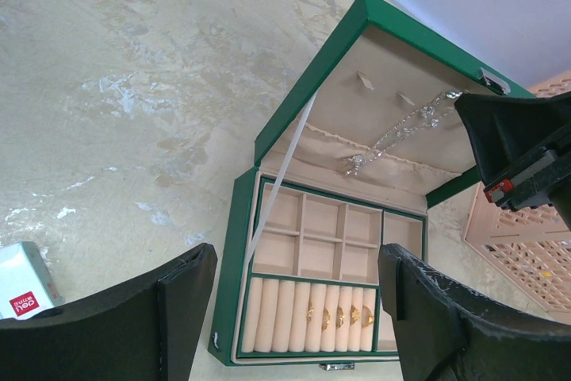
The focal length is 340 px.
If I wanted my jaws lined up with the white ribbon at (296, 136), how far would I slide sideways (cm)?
Left 0.9 centimetres.
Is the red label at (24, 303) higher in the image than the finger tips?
No.
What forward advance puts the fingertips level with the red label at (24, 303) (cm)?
Approx. 1.9 centimetres.
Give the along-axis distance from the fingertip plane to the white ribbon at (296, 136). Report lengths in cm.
Approx. 12.3 centimetres.
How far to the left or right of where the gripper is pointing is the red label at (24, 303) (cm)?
Left 19.5 centimetres.
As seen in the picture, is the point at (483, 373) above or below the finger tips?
Below.
